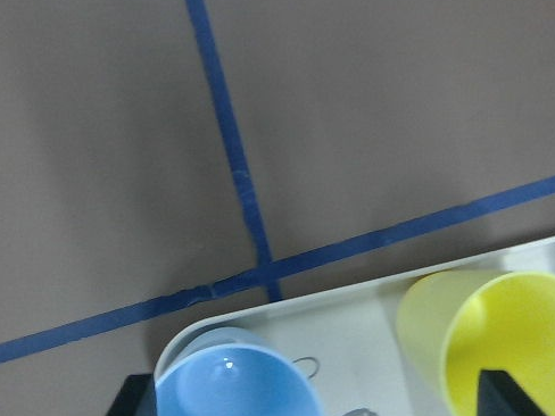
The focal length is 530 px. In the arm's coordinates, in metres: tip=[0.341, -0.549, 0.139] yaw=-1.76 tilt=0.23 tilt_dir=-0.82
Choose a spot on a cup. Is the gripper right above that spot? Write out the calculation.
Cup: pixel (531, 325)
Going straight down, the gripper lands at: (266, 316)
Gap right in the picture ~ 0.125 m
Gap up in the picture ~ -0.003 m
Picture right, in the arm's axes = (cos(yaw), sin(yaw)) = (cos(-1.76), sin(-1.76)) = (-0.188, -0.982)
Picture up, in the arm's axes = (-sin(yaw), cos(yaw)) = (0.982, -0.188)
Move = gap right * picture right + gap up * picture up = 0.125 * (-0.188, -0.982) + (-0.003) * (0.982, -0.188) = (-0.026, -0.122) m
Target = tip + move = (0.341, -0.549) + (-0.026, -0.122) = (0.315, -0.671) m
Length of the move = sqrt((-0.026)**2 + (-0.122)**2) = 0.125 m
Lined up (within 0.02 m)? 0.125 >= 0.02, so no
